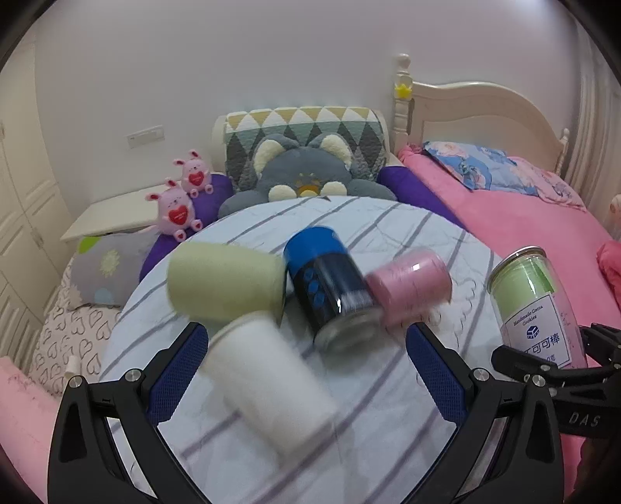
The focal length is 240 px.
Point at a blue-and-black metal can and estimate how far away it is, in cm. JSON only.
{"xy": [344, 314], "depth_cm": 16.9}
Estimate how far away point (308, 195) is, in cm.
79.9
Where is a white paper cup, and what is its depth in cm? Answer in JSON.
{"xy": [259, 375], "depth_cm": 13.1}
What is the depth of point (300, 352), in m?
0.203
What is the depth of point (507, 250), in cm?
50.6
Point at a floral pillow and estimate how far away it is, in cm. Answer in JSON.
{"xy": [106, 266], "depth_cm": 71.8}
